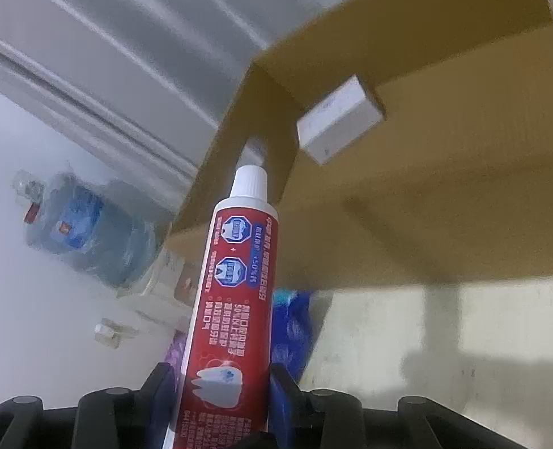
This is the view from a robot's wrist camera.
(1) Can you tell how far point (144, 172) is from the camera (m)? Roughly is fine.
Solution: About 1.12 metres from the camera.
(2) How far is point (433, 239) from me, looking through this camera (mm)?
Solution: I'd estimate 284 millimetres.
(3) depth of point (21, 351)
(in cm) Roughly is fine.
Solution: 118 centimetres.
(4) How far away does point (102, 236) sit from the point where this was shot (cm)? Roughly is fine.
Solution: 124 centimetres from the camera.
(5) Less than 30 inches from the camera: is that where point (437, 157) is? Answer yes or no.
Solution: Yes.
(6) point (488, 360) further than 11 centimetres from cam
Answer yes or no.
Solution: Yes.
